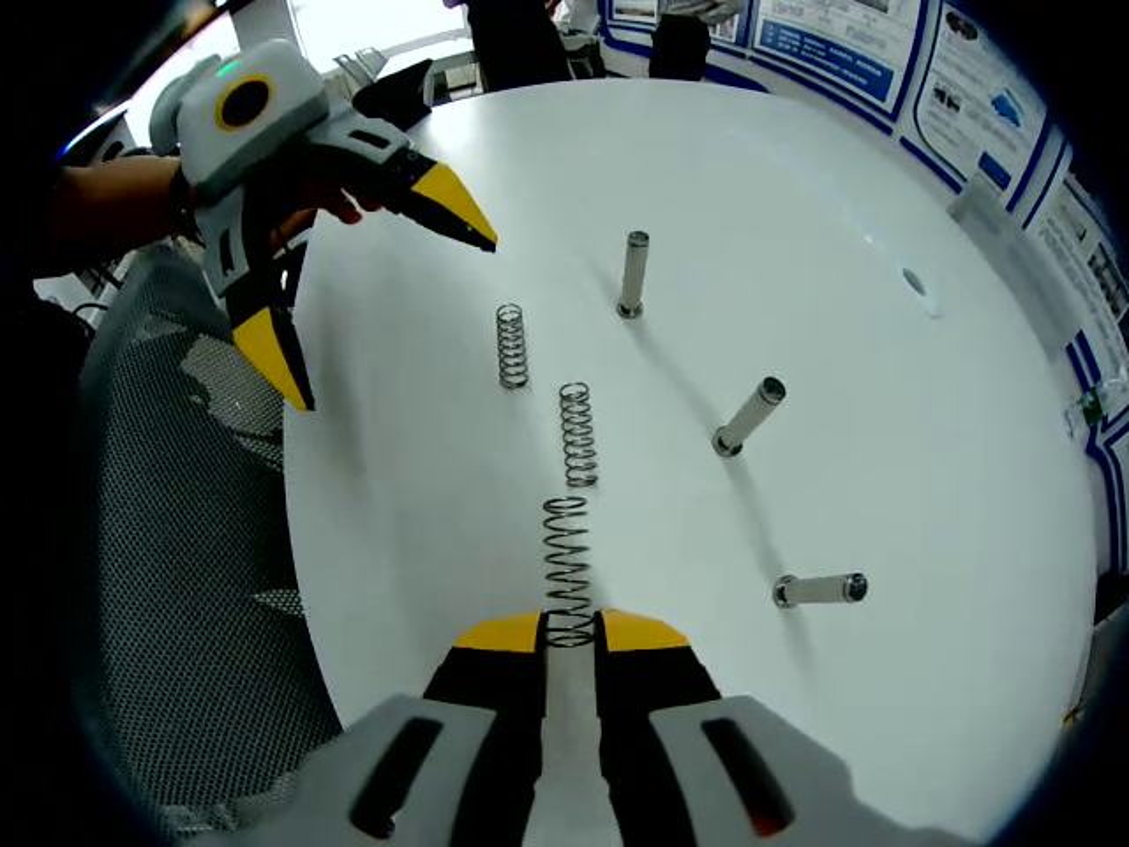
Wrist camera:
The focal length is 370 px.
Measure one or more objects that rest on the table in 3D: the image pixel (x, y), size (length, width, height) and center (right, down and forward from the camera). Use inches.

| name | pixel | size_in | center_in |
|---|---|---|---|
| silver metal cylinder | [789, 592] | [0.5, 0.5, 2.3] | [4.2, 2.8, 4.7] |
| silver metal cylinder | [729, 440] | [0.5, 0.5, 2.2] | [3.2, 0.0, 6.1] |
| silver metal cylinder | [628, 306] | [0.5, 0.3, 2.2] | [1.5, -3.1, 7.6] |

